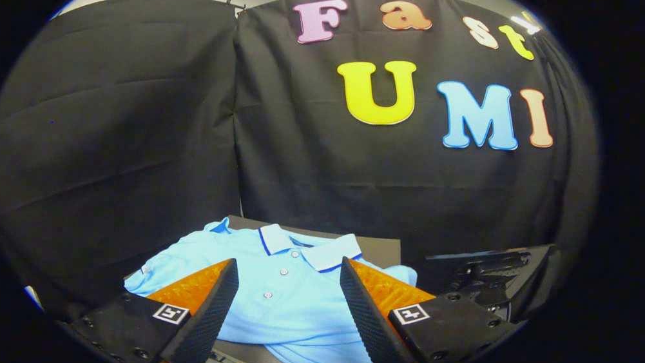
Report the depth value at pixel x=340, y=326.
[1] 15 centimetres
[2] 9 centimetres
1

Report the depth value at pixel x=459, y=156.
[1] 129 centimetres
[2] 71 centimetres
2

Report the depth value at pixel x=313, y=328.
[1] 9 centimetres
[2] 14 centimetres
2

